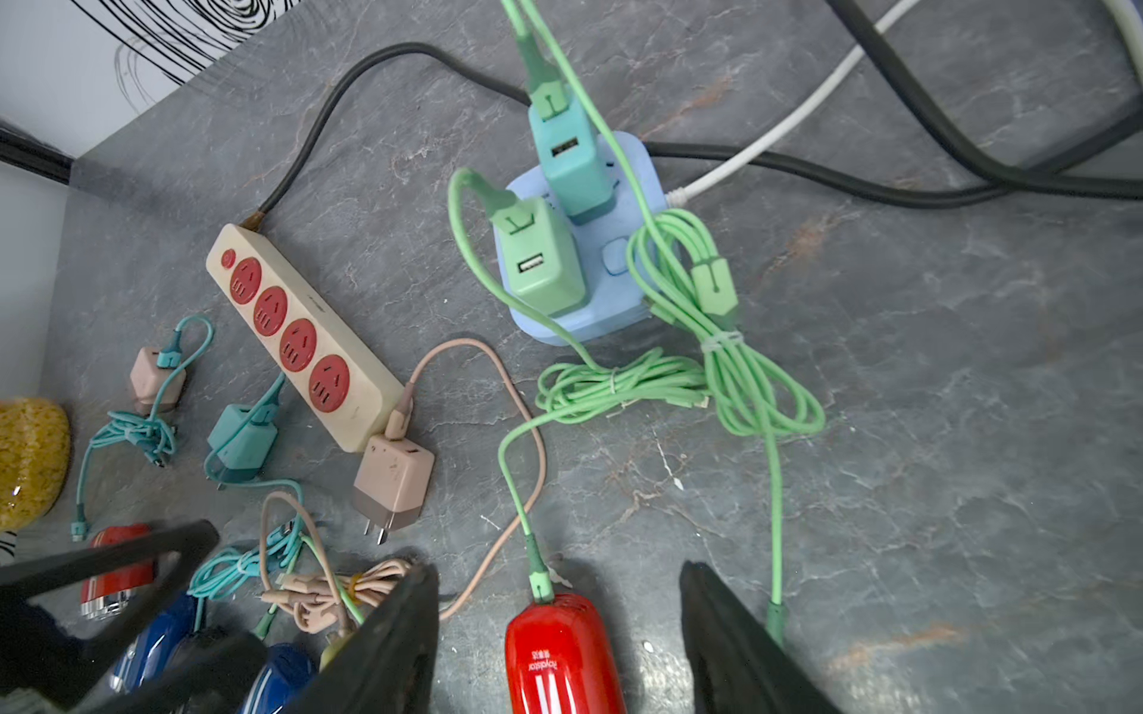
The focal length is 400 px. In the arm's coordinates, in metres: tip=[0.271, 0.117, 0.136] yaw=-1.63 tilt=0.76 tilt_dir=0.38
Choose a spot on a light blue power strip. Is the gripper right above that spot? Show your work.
Light blue power strip: at (613, 308)
Spot straight below the gripper: (651, 508)
Gap right in the picture ≈ -0.011 m
Gap up in the picture ≈ 0.096 m
Picture right, in the arm's axes = (cos(yaw), sin(yaw)) = (cos(-1.63), sin(-1.63)) = (-0.059, -0.998)
Picture up, in the arm's axes = (-sin(yaw), cos(yaw)) = (0.998, -0.059)
Move = gap right × picture right + gap up × picture up = -0.011 × (-0.059, -0.998) + 0.096 × (0.998, -0.059) = (0.096, 0.005) m
Target = tip + move = (0.271, 0.117) + (0.096, 0.005) = (0.367, 0.122) m
Length of the move = √(0.096² + 0.005²) = 0.096 m
Lined up (within 0.02 m)? 0.096 ≥ 0.02, so no
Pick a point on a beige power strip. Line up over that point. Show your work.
Beige power strip: at (339, 375)
Spot straight below the gripper: (651, 508)
Gap right in the picture ≈ -0.200 m
Gap up in the picture ≈ 0.072 m
Picture right, in the arm's axes = (cos(yaw), sin(yaw)) = (cos(-1.63), sin(-1.63)) = (-0.059, -0.998)
Picture up, in the arm's axes = (-sin(yaw), cos(yaw)) = (0.998, -0.059)
Move = gap right × picture right + gap up × picture up = -0.200 × (-0.059, -0.998) + 0.072 × (0.998, -0.059) = (0.084, 0.195) m
Target = tip + move = (0.271, 0.117) + (0.084, 0.195) = (0.355, 0.312) m
Length of the move = √(0.084² + 0.195²) = 0.212 m
Lined up to begin with (within 0.02 m)? 0.212 ≥ 0.02, so no
